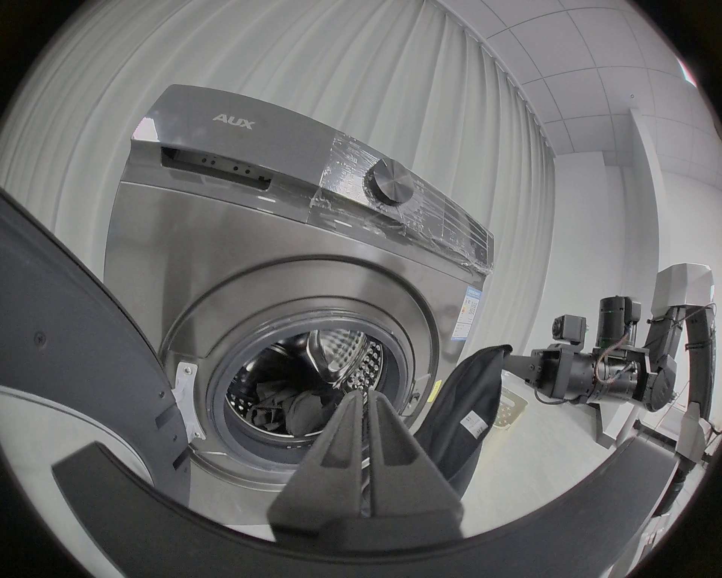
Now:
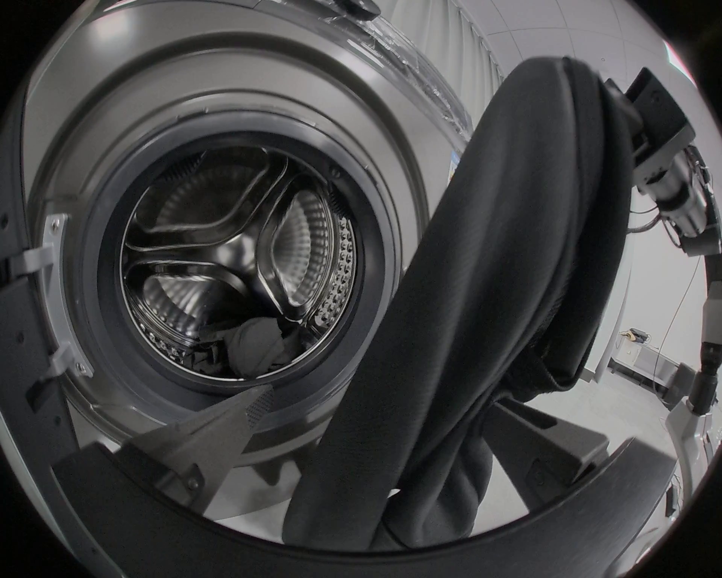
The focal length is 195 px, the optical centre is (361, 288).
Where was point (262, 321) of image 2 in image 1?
[310, 396]
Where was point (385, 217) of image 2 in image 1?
[401, 356]
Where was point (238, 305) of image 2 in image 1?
[285, 365]
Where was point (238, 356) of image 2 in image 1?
[293, 422]
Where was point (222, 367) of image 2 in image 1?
[279, 426]
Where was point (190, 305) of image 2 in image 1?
[251, 365]
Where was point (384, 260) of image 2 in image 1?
[399, 379]
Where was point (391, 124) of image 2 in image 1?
[412, 293]
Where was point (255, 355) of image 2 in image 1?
[303, 421]
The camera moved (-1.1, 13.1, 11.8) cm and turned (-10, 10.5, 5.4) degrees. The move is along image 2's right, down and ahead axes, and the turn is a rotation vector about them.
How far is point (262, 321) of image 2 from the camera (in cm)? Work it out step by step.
Same point in image 1: (310, 396)
Lens distortion: too large to triangulate
Estimated depth ≈ 28.1 cm
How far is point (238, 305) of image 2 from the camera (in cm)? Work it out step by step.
Same point in image 1: (285, 365)
Lens distortion: too large to triangulate
Estimated depth ≈ 39.7 cm
